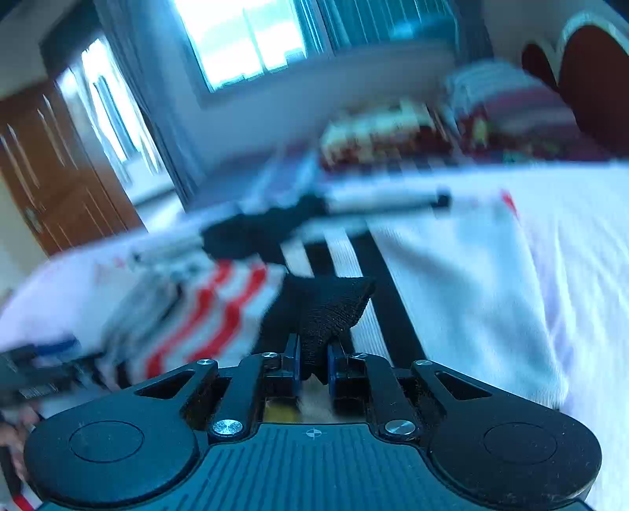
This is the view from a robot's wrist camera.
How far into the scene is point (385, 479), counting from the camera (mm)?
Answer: It's about 42mm away.
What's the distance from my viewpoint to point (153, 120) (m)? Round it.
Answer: Looks like 1.40m.
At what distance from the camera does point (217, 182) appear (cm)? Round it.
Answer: I'd say 142cm.
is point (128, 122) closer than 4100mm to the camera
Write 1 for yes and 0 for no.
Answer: 1
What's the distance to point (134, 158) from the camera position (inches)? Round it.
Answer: I'd say 115in.
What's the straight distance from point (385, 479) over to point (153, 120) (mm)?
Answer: Around 1934mm, point to point.
